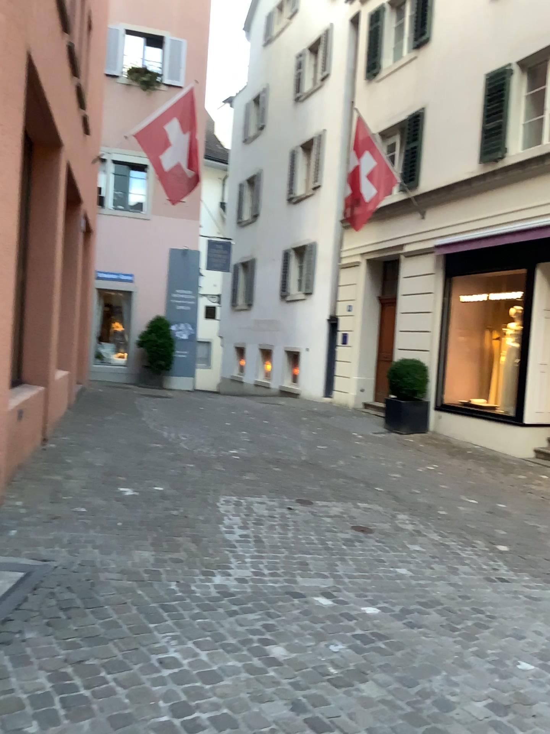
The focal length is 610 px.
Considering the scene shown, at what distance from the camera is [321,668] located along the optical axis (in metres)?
2.61

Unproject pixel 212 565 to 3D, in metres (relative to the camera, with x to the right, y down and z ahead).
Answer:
(-0.38, 1.25, 3.70)

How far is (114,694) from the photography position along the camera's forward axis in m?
2.21

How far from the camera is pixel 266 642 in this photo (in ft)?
9.07

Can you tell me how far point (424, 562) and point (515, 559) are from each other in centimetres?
96

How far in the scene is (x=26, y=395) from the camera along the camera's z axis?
14.3ft

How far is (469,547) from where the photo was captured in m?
4.97

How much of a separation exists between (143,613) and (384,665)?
3.69 ft

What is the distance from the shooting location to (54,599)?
2.90 meters

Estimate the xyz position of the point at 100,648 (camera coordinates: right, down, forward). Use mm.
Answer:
(-709, 1179, 2494)

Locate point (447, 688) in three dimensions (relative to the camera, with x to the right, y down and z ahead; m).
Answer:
(0.74, 1.41, 2.62)

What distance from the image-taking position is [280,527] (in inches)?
189

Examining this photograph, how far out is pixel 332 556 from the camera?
13.9 feet

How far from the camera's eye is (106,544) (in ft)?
12.3
